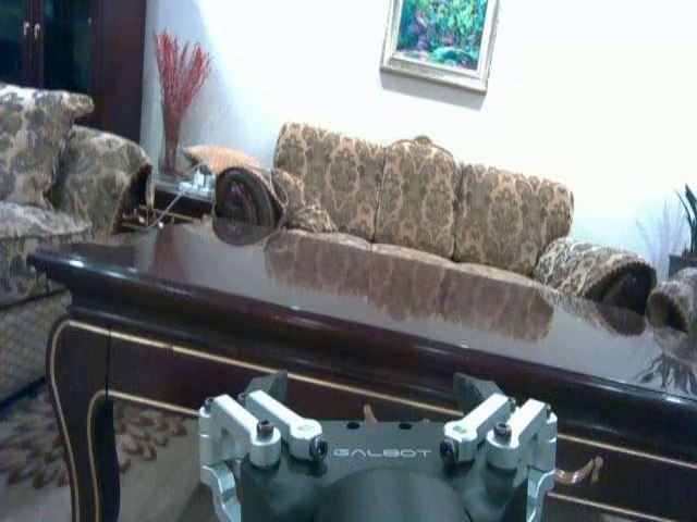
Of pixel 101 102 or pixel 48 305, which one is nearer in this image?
pixel 48 305

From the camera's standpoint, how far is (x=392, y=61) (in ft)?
8.670

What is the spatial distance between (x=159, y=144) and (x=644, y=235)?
3.829m

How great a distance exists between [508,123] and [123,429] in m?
2.715

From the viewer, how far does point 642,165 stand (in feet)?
8.582

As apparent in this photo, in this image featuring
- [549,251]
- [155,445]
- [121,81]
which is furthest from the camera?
[121,81]

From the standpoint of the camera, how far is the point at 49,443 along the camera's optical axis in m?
1.032

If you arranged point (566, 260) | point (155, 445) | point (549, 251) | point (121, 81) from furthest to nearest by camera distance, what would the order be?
point (121, 81)
point (549, 251)
point (566, 260)
point (155, 445)

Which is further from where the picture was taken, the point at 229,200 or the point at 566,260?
the point at 566,260

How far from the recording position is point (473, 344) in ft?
2.139

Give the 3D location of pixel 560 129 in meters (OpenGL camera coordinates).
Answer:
(1.555, 0.757, -2.630)

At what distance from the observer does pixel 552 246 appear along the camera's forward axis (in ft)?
7.612

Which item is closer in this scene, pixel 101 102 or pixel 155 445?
pixel 155 445

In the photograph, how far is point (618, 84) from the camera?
101.09 inches

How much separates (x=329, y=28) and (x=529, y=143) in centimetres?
164.4

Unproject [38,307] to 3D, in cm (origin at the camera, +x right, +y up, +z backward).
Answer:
(-100.8, -10.3, -113.2)

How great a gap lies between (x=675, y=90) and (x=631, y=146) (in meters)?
0.395

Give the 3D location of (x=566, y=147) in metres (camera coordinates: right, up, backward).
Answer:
(1.610, 0.661, -2.639)

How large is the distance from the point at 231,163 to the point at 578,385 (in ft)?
7.145

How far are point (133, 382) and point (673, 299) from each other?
2.060m

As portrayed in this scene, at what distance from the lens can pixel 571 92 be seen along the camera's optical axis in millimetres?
2596

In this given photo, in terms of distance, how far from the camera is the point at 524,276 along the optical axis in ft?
7.543

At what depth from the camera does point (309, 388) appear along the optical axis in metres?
0.675
